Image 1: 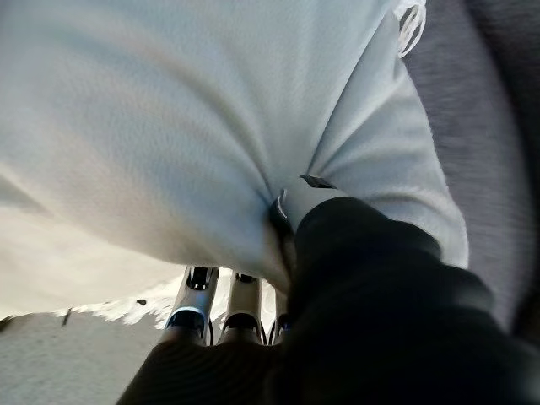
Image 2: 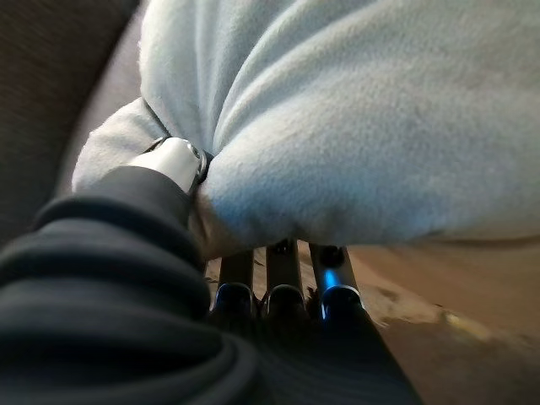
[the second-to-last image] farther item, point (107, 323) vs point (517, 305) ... point (107, 323)
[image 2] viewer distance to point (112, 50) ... 0.44 m
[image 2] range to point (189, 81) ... 0.10 m
